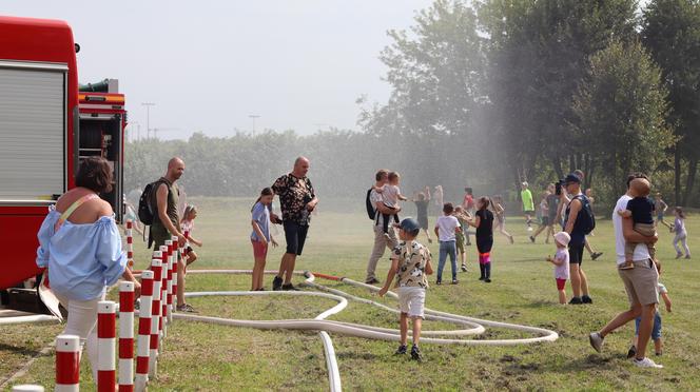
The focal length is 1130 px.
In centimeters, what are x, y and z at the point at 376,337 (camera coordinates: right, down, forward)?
(28, 148, 1181)

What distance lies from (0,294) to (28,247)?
73cm

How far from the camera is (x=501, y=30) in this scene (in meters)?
63.8

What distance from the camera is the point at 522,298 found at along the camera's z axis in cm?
1675

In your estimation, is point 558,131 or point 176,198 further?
point 558,131

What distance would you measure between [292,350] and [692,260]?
1761cm

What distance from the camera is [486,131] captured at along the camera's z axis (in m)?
68.0

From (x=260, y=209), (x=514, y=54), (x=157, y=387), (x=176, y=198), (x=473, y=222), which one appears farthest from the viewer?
(x=514, y=54)

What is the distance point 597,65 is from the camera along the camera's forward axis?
51906mm

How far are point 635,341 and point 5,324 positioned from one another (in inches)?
262

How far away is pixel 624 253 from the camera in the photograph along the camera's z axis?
35.8ft

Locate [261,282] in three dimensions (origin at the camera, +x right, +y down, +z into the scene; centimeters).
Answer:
(-133, 132, 1711)

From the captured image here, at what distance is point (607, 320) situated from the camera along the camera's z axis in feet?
45.2

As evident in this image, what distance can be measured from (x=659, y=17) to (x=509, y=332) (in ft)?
166

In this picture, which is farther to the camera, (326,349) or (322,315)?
(322,315)

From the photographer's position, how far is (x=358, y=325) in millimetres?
12414

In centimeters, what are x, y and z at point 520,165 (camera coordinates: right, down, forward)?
(1041, -184, 6912)

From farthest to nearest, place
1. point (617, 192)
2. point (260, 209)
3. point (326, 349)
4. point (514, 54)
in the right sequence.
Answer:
point (514, 54) → point (617, 192) → point (260, 209) → point (326, 349)

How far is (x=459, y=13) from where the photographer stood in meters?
79.7

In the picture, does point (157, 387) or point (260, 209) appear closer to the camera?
point (157, 387)

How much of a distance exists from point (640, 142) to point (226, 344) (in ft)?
137

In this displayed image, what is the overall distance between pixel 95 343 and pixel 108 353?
2253 millimetres

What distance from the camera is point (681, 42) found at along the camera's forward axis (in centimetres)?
5922
